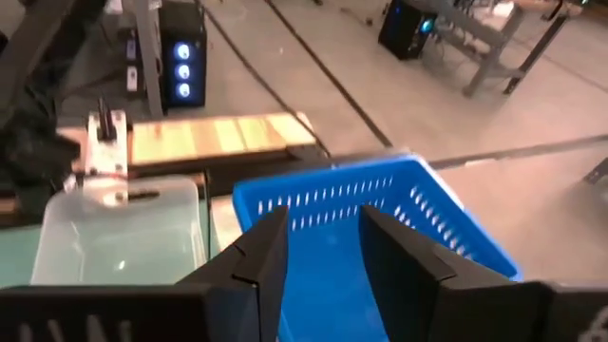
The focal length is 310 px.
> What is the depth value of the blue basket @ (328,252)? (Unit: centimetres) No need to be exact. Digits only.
24
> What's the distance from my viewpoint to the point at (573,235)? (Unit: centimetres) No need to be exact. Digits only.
184
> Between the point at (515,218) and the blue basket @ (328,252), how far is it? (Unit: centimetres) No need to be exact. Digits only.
205
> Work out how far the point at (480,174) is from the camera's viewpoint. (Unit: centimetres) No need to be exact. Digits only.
209
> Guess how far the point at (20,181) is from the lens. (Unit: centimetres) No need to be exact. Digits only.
31
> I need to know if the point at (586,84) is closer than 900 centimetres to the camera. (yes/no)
yes
